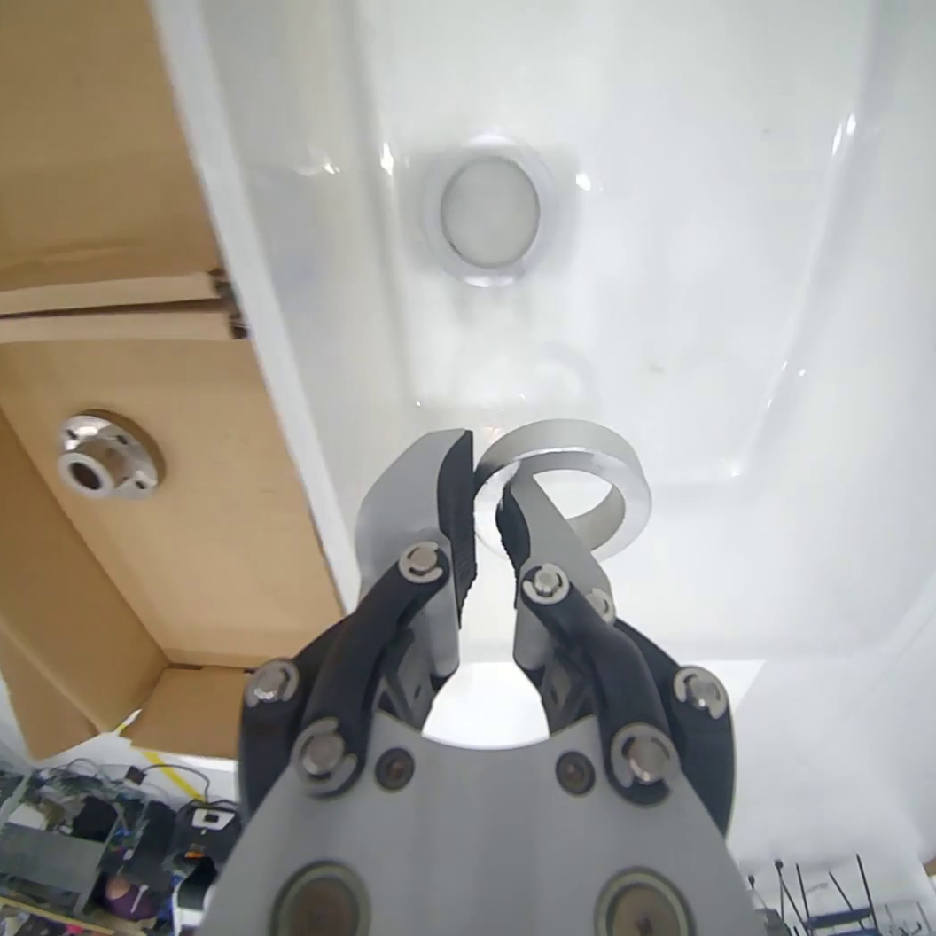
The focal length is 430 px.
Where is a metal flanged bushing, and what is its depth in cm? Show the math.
Location: (105, 456)
Opposite edges: (110, 414), (110, 496)
Apparent size = 496 - 414 = 82 px
True size ≈ 4.4 cm
Depth = focal length * true size / apparent size = 430 * 4.4 / 82 = 23.1 cm
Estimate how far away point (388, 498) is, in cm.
10.6
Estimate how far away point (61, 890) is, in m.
2.236
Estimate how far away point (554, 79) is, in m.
0.137
